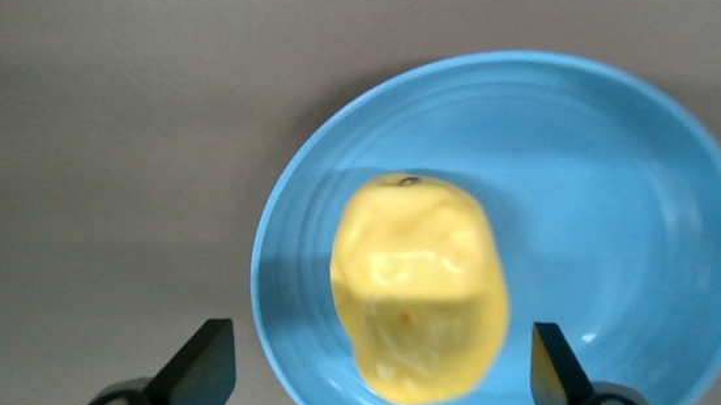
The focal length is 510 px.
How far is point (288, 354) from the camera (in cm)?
21.4
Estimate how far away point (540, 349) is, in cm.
13.6
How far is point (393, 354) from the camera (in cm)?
17.4
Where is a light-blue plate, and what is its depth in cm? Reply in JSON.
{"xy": [610, 196], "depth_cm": 20.7}
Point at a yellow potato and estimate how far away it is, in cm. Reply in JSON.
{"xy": [419, 290], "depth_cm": 16.6}
